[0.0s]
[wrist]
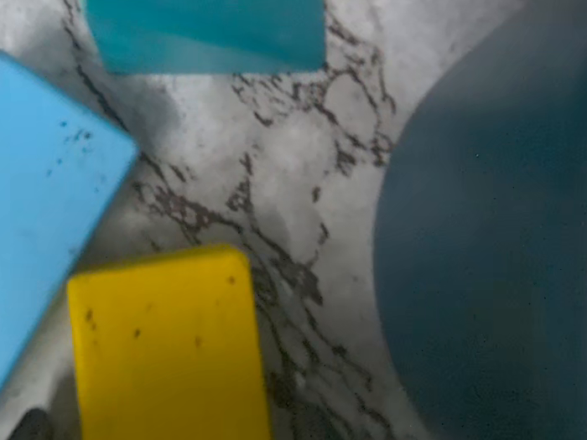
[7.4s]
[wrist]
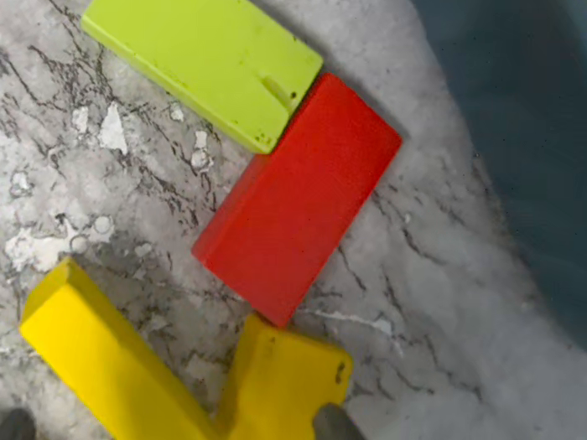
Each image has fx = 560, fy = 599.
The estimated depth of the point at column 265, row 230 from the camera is 15.6 centimetres.
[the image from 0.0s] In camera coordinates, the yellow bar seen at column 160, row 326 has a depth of 8.8 centimetres.
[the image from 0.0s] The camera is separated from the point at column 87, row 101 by 9.8 centimetres.
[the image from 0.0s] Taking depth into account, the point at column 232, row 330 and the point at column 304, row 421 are 1.9 centimetres apart.
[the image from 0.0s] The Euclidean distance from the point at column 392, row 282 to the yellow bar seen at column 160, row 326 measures 3.9 centimetres.
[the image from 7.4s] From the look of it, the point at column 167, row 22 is 14.0 centimetres from the camera.
